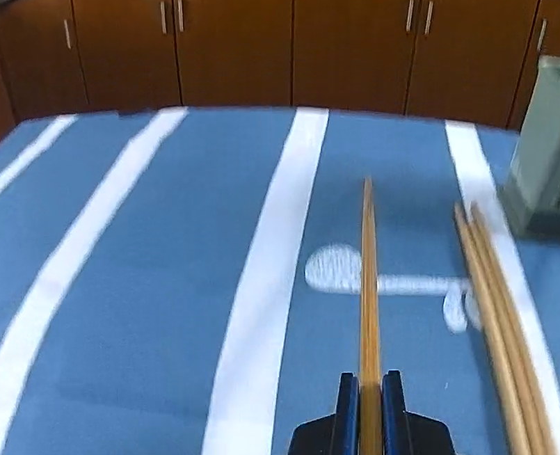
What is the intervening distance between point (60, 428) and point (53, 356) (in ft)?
0.138

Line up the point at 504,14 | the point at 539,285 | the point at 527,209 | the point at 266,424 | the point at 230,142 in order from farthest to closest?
the point at 504,14, the point at 230,142, the point at 527,209, the point at 539,285, the point at 266,424

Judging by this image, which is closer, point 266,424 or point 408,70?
point 266,424

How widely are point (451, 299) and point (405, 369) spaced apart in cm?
5.3

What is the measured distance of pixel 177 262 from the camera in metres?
0.241

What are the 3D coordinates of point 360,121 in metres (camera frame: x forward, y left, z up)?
(0.364, -0.067, 0.093)

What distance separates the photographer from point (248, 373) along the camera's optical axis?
18.5 cm

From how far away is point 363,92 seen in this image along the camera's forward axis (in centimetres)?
136.1

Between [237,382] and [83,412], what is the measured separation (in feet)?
0.250

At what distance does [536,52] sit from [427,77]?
1.280 ft

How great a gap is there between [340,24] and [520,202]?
1152 mm

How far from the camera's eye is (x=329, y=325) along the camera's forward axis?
0.203m

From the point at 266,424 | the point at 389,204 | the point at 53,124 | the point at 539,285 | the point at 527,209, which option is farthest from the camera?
the point at 53,124

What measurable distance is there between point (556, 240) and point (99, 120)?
412 mm

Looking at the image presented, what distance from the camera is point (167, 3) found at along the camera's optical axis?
1.216m

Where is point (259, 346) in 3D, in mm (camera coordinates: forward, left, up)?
(196, 10, -55)

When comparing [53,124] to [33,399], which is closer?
[33,399]

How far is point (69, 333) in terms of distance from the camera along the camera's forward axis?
0.676 feet

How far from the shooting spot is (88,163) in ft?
1.099

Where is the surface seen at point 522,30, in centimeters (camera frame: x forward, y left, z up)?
(112.5, -73.7, 66.8)

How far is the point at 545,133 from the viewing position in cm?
21.4

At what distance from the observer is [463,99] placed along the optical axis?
132.3 cm

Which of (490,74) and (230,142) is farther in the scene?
(490,74)
